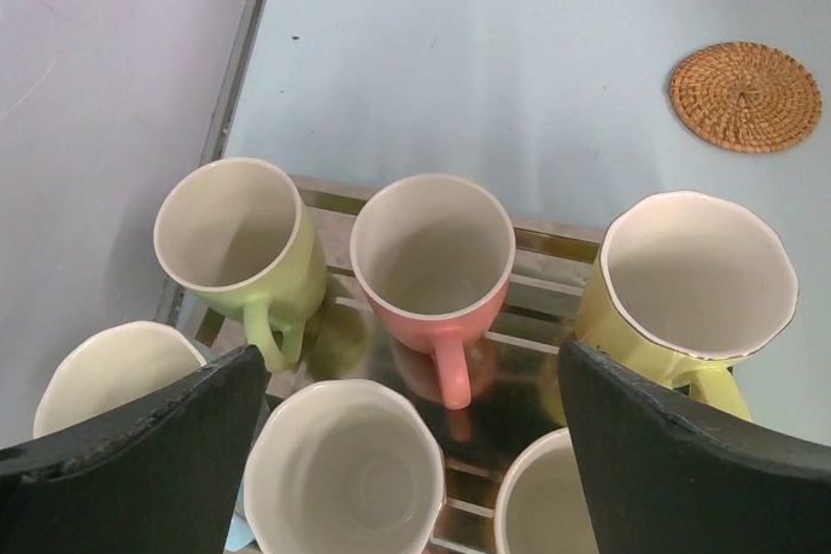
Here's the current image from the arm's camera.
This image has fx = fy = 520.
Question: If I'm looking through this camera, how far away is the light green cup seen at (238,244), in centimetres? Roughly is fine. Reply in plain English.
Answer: The light green cup seen at (238,244) is at a depth of 33 cm.

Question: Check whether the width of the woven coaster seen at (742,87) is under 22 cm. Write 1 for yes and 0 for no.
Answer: 1

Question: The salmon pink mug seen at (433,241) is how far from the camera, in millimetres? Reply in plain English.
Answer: Seen from the camera, the salmon pink mug seen at (433,241) lies at a depth of 314 mm.

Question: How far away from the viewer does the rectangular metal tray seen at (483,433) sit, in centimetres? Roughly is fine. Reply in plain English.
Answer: The rectangular metal tray seen at (483,433) has a depth from the camera of 32 cm.

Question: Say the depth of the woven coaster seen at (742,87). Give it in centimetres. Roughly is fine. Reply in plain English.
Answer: The distance between the lens and the woven coaster seen at (742,87) is 40 cm.

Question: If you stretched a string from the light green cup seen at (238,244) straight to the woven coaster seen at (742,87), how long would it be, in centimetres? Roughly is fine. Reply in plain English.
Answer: From the light green cup seen at (238,244) to the woven coaster seen at (742,87) it is 39 cm.

